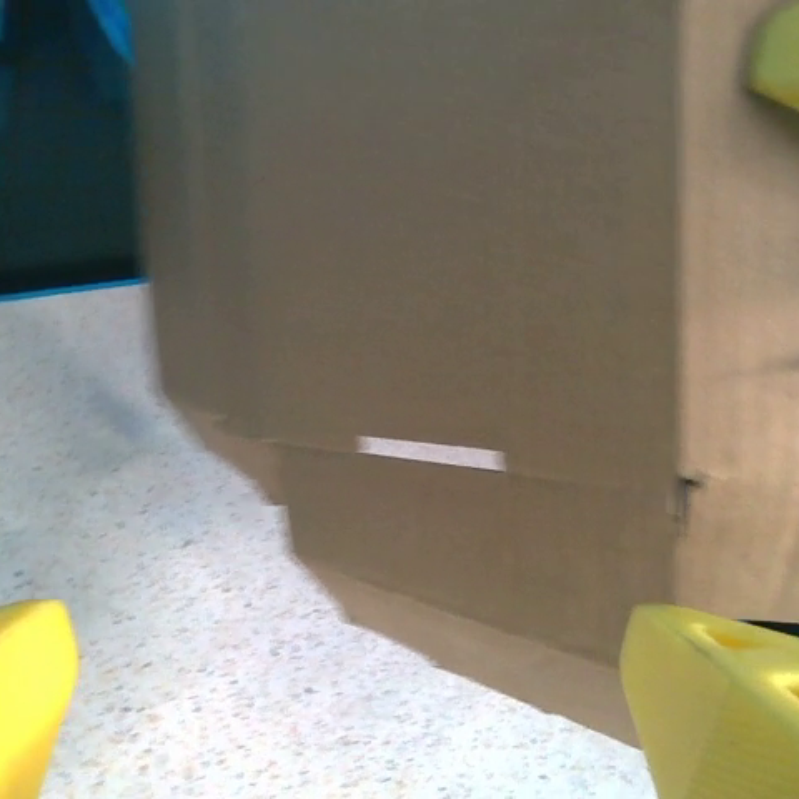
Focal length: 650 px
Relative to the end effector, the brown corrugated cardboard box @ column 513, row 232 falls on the right.
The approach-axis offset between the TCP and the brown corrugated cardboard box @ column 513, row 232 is 4 in.
